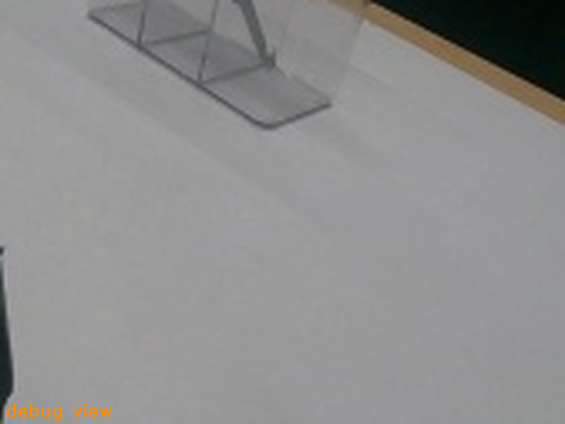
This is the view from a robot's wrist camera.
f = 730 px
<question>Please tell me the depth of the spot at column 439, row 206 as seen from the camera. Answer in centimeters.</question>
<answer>31.8 centimeters</answer>
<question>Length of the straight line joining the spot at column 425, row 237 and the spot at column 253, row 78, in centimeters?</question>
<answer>10.1 centimeters</answer>
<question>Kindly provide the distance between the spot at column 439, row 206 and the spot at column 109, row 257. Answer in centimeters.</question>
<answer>15.0 centimeters</answer>
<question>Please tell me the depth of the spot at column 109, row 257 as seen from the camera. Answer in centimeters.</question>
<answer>23.3 centimeters</answer>
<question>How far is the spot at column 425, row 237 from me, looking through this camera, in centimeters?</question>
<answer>29.5 centimeters</answer>
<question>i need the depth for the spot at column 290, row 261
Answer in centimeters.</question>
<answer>25.9 centimeters</answer>
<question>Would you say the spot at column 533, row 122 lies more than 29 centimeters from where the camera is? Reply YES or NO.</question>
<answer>YES</answer>
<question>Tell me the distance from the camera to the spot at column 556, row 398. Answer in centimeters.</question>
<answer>24.0 centimeters</answer>
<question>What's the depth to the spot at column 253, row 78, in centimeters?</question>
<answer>32.0 centimeters</answer>
